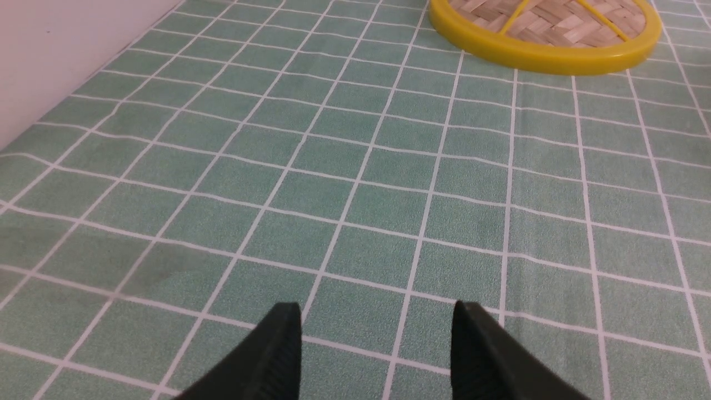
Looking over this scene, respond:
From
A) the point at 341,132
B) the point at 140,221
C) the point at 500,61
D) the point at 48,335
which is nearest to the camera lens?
the point at 48,335

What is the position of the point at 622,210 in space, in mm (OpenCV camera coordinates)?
(168, 2, 322)

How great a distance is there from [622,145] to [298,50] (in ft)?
0.925

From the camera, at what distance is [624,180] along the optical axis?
343 mm

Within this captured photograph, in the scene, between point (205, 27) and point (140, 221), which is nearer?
point (140, 221)

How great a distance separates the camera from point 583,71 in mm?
442

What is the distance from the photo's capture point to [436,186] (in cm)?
33.1

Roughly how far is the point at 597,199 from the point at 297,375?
278 mm

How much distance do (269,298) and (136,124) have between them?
0.626ft

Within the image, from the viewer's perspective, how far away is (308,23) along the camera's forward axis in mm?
500

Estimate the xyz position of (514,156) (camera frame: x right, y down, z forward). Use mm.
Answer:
(110, -36, 358)

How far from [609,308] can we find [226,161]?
250 mm

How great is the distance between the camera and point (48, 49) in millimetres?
397

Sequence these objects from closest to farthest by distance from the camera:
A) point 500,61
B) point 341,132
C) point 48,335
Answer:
point 48,335 → point 341,132 → point 500,61

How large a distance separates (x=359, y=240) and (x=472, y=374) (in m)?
0.199

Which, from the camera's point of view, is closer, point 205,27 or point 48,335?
point 48,335

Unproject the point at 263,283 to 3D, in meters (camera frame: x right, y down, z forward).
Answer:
(-0.052, 0.041, 0.270)

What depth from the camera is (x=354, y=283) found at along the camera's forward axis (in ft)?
0.893

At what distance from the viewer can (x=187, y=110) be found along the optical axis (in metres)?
0.385

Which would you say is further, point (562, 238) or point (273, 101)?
point (273, 101)

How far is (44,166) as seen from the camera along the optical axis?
0.331 meters

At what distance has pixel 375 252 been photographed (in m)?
0.288

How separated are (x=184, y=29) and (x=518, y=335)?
0.410 meters
